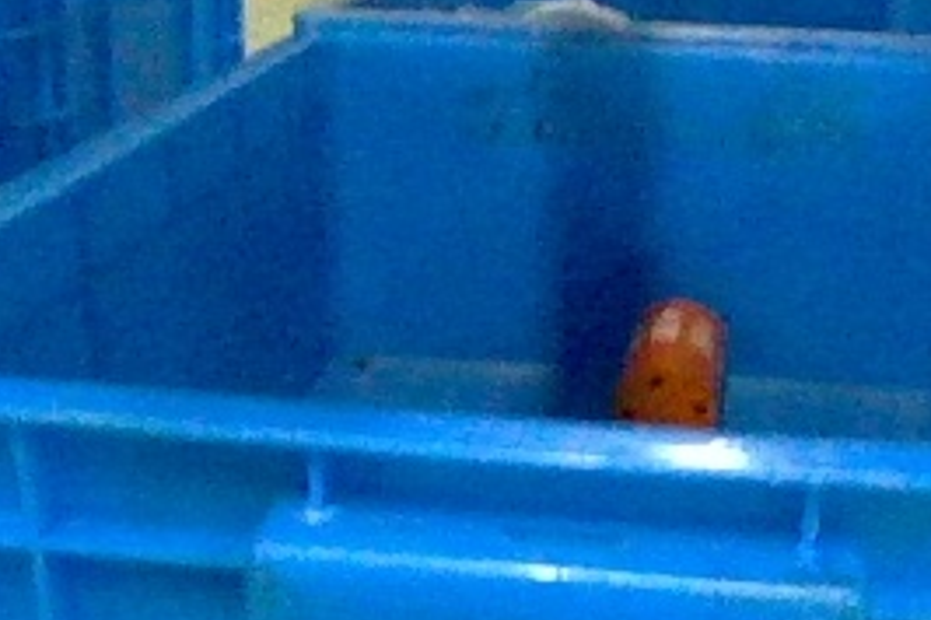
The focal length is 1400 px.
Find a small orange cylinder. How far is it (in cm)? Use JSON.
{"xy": [673, 366], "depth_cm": 60.9}
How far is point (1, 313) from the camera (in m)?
0.356
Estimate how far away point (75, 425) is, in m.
0.243
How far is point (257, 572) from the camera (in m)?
0.242
